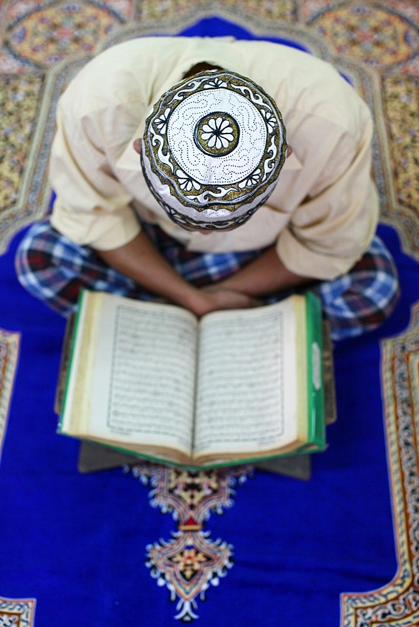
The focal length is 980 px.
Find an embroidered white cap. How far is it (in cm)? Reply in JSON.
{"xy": [212, 149], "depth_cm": 119.6}
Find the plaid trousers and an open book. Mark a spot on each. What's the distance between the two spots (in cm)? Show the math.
Plaid trousers: pixel (91, 273), depth: about 170.1 cm
Open book: pixel (196, 380), depth: about 161.5 cm
Offset across the image: about 25.7 cm
Depth offset = 170.1 - 161.5 = 8.6 cm
Total distance = sqrt(offset across the image^2 + depth offset^2) = sqrt(25.7^2 + 8.6^2) = 27.1 cm
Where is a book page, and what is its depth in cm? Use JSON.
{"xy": [144, 374], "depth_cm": 158.0}
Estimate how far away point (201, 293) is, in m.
1.678
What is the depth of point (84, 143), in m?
1.419
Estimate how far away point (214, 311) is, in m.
1.647
